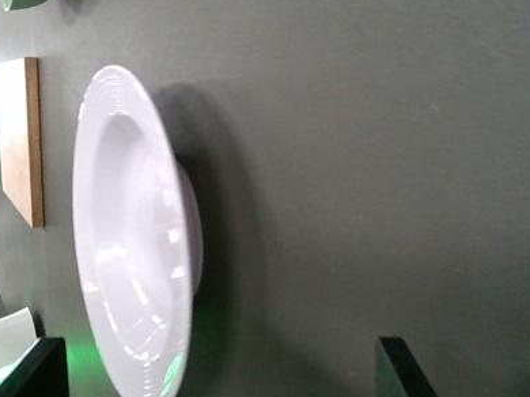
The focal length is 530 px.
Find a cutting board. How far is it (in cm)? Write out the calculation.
Location: (16, 78)
Edge pixels: (15, 61), (25, 219)
Apparent span = √((25 - 15)² + (219 - 61)²) = 158 px
Actual span ≈ 23.5 cm
Depth = focal length × actual span / apparent span = 530 × 23.5 / 158 = 78.8 cm
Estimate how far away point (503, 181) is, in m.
0.148
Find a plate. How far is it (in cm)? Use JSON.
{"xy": [135, 207], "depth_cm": 38.2}
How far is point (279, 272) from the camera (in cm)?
24.5
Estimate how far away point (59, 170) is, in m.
0.632
